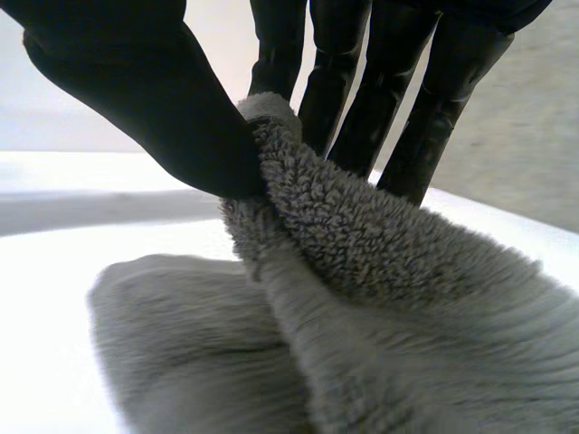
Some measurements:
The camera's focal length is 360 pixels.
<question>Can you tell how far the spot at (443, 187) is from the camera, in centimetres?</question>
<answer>It's about 69.3 cm away.</answer>
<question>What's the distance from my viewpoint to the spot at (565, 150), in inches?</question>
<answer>The spot at (565, 150) sits about 21.4 in away.</answer>
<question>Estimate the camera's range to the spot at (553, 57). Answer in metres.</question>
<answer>0.544 m, roughly.</answer>
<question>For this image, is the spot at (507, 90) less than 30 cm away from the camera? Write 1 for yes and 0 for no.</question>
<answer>0</answer>
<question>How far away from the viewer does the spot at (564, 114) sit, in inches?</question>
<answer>Around 21.2 in.</answer>
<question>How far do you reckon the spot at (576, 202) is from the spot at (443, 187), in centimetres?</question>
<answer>Straight line: 20.9 cm.</answer>
